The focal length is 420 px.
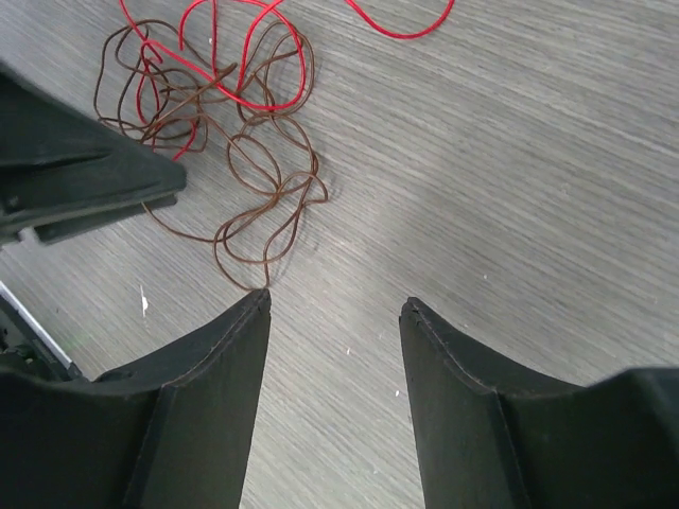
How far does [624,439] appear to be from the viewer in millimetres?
39

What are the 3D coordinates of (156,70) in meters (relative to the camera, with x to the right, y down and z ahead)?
(-0.126, -0.126, 0.282)

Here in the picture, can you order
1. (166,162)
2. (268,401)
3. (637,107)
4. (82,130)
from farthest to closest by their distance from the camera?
1. (268,401)
2. (166,162)
3. (82,130)
4. (637,107)

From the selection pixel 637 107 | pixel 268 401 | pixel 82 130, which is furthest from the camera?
pixel 268 401

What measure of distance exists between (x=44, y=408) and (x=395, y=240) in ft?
0.604

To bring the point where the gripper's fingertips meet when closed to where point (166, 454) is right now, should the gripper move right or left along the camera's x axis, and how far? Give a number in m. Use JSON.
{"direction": "left", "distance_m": 0.024}

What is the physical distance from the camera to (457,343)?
0.323 ft

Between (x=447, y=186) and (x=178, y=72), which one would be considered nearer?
(x=447, y=186)

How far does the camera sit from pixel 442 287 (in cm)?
20.6

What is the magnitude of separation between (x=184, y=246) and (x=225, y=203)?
0.047 metres

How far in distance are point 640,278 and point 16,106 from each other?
0.270m

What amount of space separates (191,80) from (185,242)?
10.6cm

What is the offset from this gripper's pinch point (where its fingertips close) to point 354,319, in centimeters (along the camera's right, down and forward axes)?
(1.0, 1.8, 7.9)

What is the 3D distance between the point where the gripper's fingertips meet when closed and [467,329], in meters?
0.085

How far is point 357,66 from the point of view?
21.7cm

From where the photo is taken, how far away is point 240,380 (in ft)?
0.355

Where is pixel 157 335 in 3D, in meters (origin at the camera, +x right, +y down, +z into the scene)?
(-0.134, 0.060, 0.302)

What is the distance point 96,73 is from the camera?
0.310 meters

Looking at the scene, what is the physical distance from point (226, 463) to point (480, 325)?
139 mm

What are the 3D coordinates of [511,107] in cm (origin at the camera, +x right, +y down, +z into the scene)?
(7.7, -6.6, 18.6)

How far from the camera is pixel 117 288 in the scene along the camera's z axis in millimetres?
318

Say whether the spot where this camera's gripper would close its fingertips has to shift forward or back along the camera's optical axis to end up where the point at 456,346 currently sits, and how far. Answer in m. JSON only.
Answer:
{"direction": "back", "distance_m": 0.053}

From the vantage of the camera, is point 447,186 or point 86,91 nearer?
point 447,186

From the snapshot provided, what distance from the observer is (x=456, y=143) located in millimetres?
197

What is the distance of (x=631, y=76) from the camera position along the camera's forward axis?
16.5 cm

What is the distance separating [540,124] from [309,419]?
200 mm
